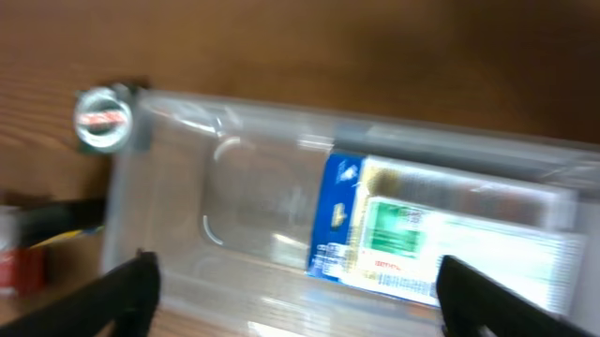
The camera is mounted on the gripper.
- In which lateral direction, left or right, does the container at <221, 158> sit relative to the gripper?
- left
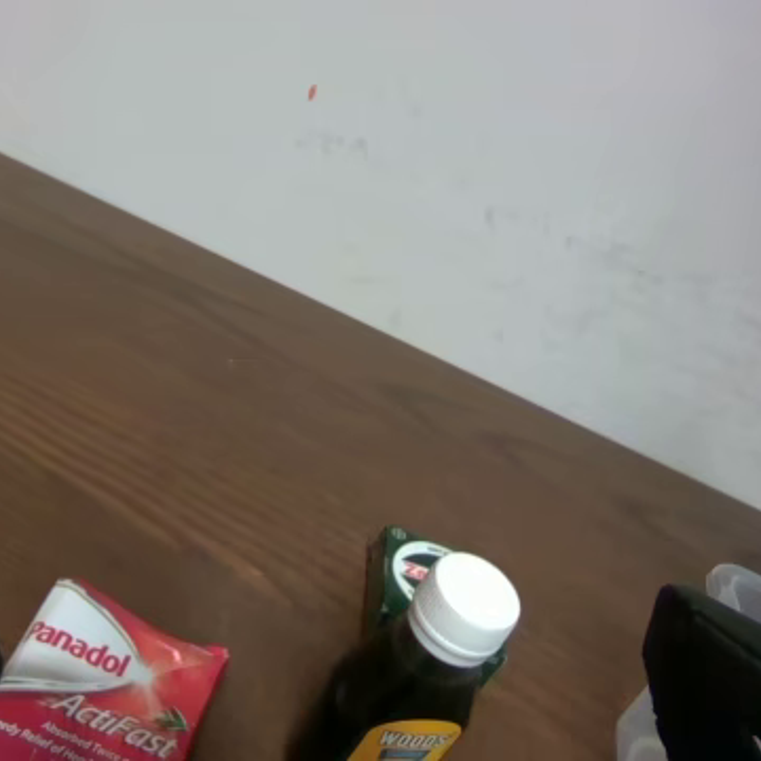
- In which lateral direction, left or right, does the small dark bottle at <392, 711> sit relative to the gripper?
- right
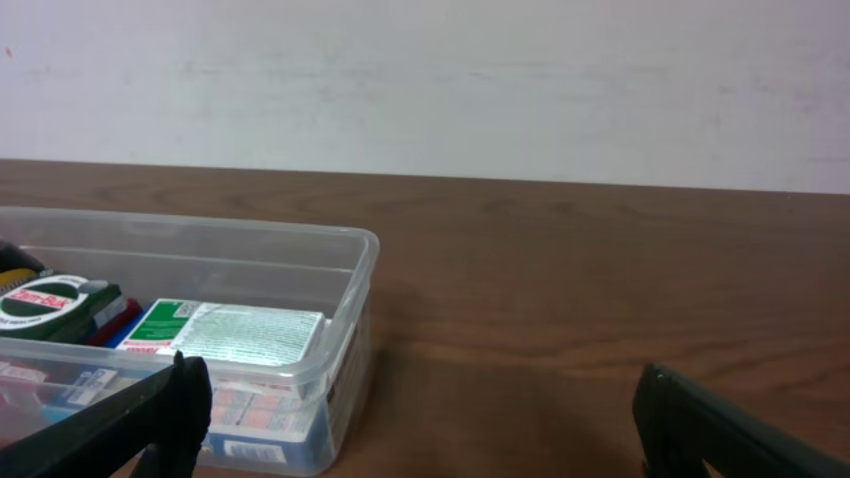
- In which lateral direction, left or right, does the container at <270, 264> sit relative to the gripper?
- left
